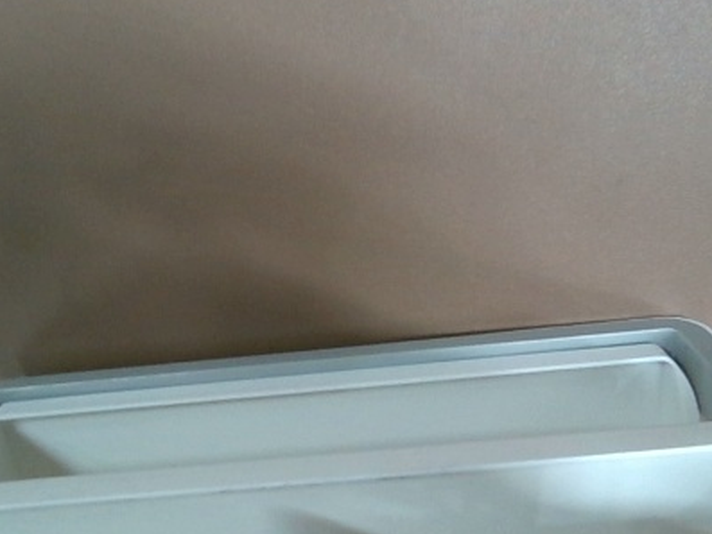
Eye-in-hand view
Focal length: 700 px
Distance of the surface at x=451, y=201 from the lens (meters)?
Close to 0.247 m.
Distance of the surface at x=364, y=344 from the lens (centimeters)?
I'd say 26.8 cm.
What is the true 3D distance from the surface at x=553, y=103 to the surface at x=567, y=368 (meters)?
Close to 0.090 m.
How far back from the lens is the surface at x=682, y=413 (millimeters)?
It's about 226 mm away.
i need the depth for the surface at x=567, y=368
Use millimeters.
Roughly 237 mm from the viewpoint.
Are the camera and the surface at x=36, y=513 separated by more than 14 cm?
Yes.
